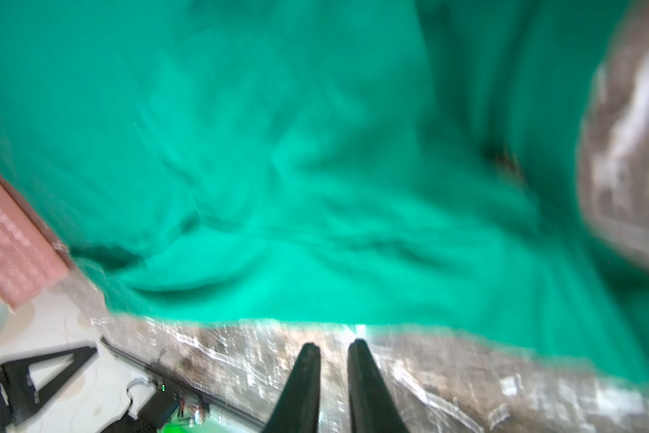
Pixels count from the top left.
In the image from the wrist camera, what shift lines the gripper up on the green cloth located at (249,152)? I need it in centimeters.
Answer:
Move 4.9 cm to the left and 5.6 cm up.
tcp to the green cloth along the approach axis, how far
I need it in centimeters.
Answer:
Approximately 7.6 cm.
